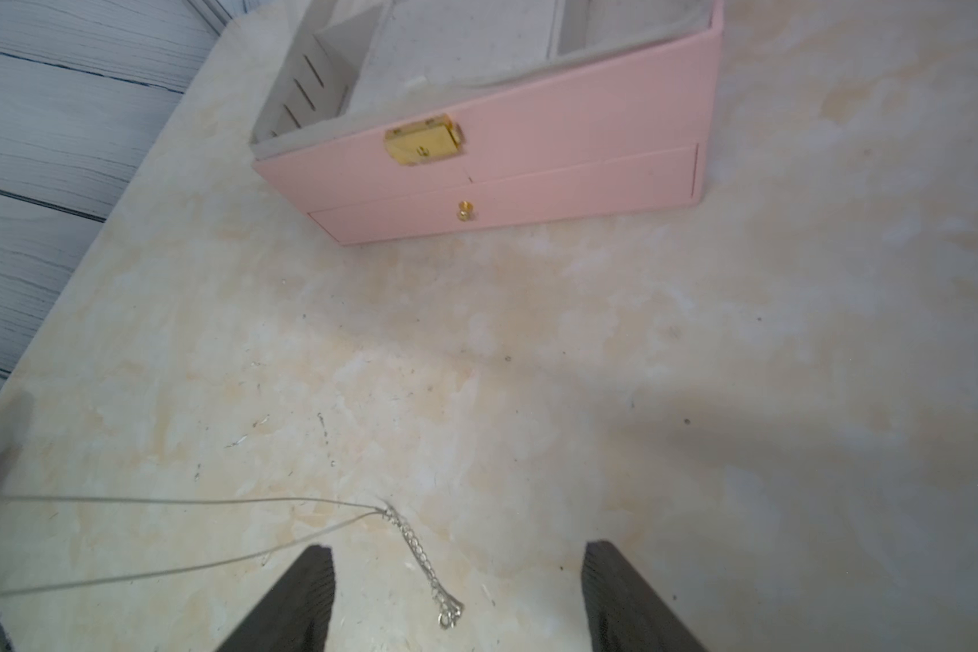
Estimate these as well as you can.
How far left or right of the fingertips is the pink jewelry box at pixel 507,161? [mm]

right by 22

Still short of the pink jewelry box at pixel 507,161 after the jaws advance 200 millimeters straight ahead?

no

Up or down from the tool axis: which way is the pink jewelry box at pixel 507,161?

up

